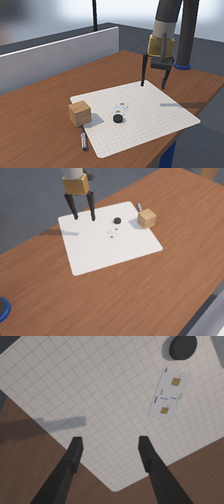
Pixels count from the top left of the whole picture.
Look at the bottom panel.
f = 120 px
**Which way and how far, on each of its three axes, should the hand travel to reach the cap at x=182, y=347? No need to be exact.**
Travel 104 millimetres to the right, 105 millimetres up and 82 millimetres forward.

